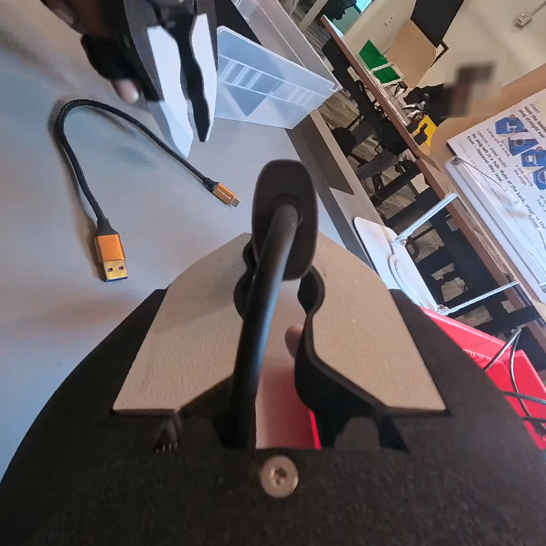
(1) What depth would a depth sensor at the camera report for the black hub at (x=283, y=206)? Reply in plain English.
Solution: About 73 mm.
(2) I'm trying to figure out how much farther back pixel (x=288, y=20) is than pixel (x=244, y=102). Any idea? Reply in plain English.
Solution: Pixel (x=288, y=20) is farther by 102 mm.
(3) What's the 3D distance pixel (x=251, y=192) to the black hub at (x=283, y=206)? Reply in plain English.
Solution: Straight line: 285 mm.
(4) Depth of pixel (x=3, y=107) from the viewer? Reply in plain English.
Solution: It's about 203 mm away.
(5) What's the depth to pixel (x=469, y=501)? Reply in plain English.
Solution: 48 mm or so.
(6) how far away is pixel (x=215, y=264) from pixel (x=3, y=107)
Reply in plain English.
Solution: Somewhere around 213 mm.
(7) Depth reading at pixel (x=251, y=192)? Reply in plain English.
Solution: Maybe 347 mm.
